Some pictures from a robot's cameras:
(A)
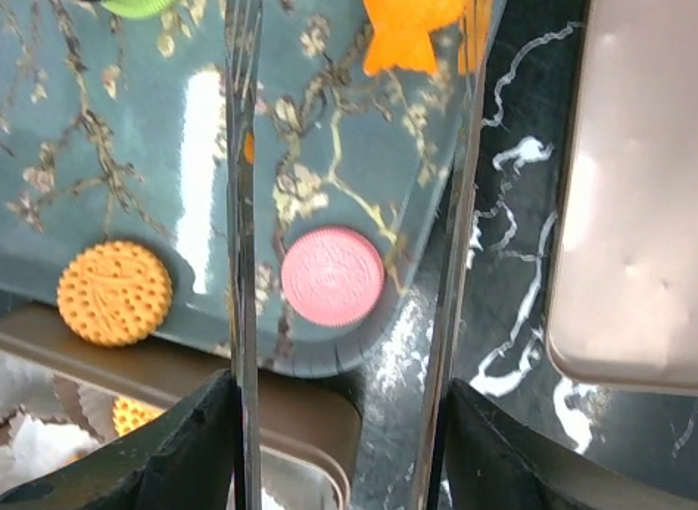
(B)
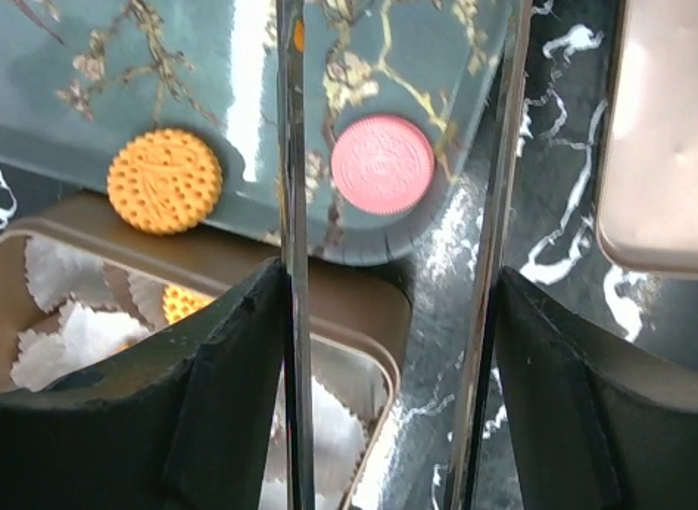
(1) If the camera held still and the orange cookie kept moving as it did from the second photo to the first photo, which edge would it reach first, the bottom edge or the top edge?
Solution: the bottom edge
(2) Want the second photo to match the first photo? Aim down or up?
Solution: up
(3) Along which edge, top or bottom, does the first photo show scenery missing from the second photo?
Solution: top
